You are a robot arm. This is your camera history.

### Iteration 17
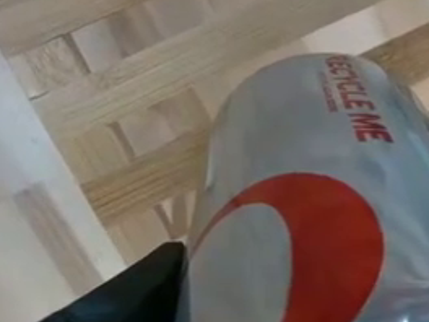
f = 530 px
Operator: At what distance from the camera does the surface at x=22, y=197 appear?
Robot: about 33.4 cm

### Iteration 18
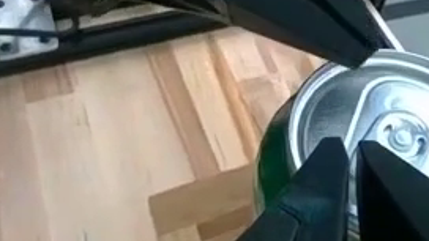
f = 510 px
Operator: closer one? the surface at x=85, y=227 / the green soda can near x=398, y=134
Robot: the green soda can near x=398, y=134
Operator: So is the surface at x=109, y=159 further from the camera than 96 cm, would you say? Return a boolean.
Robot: false

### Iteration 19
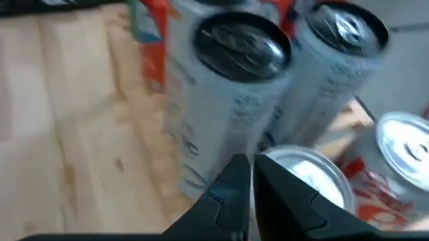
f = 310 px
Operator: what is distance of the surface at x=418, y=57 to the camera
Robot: about 212.4 cm
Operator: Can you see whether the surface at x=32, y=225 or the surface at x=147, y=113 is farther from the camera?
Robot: the surface at x=32, y=225
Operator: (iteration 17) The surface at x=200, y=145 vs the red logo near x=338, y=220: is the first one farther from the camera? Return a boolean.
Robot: true
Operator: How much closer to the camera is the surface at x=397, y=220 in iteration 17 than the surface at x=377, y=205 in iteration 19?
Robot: 11.0 cm
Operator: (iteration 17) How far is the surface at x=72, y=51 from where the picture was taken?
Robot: about 15.7 cm
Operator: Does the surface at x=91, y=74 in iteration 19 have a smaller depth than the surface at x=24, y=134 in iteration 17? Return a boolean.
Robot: false
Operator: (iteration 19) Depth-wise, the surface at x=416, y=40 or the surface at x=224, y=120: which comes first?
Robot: the surface at x=224, y=120
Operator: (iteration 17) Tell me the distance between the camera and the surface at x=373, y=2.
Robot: about 15.7 cm
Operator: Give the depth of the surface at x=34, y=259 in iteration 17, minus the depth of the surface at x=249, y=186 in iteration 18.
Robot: 9.9 cm
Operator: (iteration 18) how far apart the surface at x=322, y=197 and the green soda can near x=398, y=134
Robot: about 4.8 cm
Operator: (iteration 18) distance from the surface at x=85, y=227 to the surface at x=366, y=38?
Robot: about 33.3 cm
